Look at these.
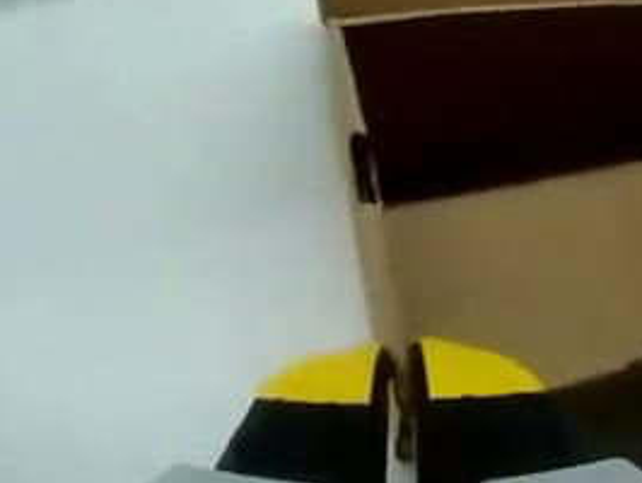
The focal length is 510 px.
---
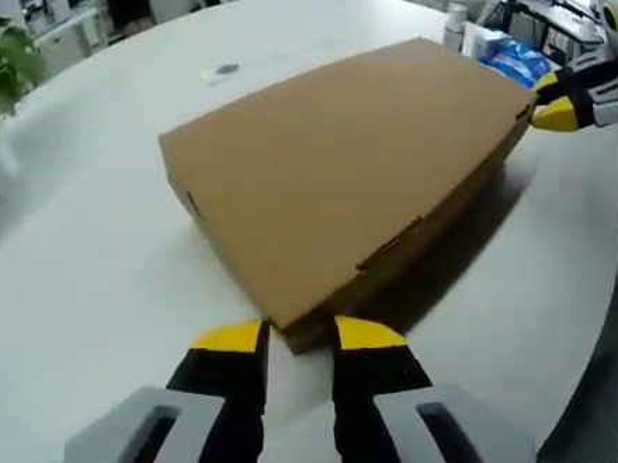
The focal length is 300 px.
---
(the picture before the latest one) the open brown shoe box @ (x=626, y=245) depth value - 21 centimeters
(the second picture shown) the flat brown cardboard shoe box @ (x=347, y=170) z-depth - 15 centimeters
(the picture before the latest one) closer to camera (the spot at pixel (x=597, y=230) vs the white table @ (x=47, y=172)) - the spot at pixel (x=597, y=230)
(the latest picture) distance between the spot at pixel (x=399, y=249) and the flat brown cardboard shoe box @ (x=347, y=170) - 5 centimeters
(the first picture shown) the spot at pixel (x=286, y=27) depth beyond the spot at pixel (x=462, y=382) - 25 centimeters
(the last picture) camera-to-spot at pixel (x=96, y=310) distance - 20 centimeters
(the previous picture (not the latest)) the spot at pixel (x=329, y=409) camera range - 9 centimeters
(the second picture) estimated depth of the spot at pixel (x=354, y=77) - 20 centimeters
